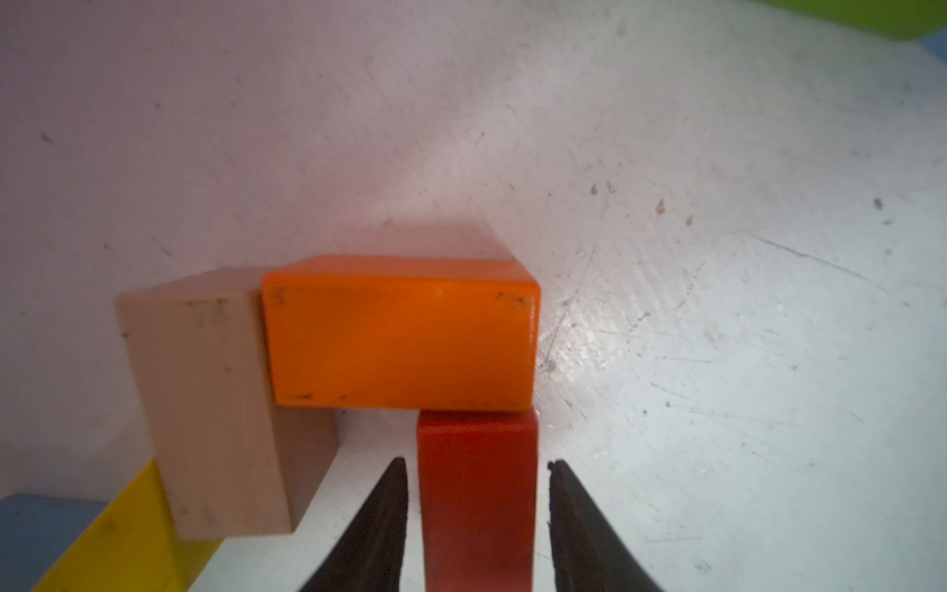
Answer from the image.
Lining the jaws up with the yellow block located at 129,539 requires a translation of 8.8 cm to the left and 0.3 cm down.
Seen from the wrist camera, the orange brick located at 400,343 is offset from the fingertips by 1.7 cm to the left.
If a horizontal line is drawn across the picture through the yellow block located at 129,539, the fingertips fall above it.
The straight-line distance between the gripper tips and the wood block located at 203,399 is 7.1 cm.
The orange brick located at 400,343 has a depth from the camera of 7.3 cm.
